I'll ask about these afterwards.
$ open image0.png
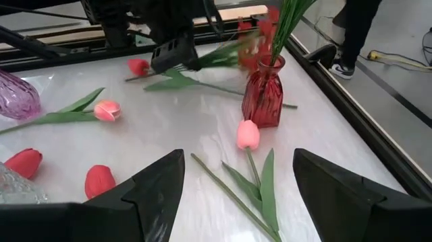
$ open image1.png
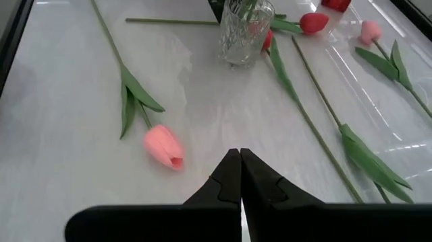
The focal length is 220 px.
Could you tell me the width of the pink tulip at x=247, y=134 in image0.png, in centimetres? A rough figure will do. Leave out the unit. 3
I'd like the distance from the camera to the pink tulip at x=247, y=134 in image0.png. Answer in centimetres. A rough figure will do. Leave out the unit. 31
